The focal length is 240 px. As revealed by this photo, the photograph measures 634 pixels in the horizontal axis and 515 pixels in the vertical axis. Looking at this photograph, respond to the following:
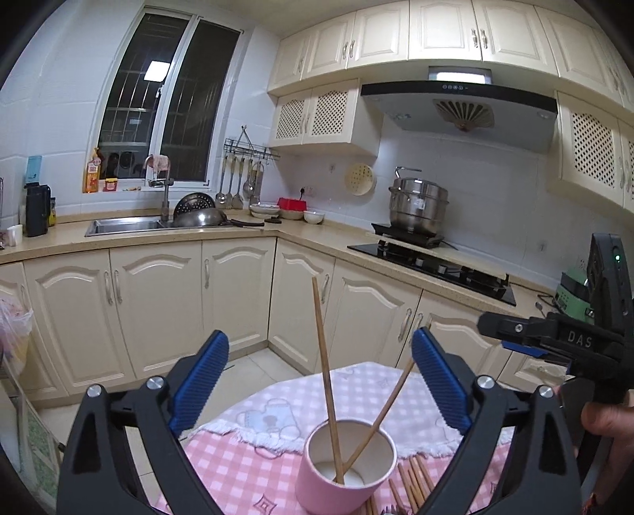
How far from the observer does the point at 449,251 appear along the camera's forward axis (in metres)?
1.021

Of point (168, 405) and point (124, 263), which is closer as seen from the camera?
point (168, 405)

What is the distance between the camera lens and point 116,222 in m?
0.922

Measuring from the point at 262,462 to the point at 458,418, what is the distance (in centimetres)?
26.7

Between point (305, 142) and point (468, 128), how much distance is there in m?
0.992

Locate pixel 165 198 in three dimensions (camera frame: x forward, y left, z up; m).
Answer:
(1.131, 0.860, 0.375)

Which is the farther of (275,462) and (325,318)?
(325,318)

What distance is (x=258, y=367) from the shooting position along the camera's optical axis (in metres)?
1.326

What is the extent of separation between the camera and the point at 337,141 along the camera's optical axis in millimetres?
1270

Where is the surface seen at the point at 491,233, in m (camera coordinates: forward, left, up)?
(1.067, -0.919, 0.169)

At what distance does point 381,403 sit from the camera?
34.3cm

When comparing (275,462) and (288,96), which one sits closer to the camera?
(275,462)

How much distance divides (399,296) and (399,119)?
100.1cm

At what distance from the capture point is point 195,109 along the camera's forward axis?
1.236 metres

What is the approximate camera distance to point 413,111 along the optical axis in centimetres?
101.3

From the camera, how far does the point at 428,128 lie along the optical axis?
116.1 centimetres

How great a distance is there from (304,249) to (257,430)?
95.9 centimetres
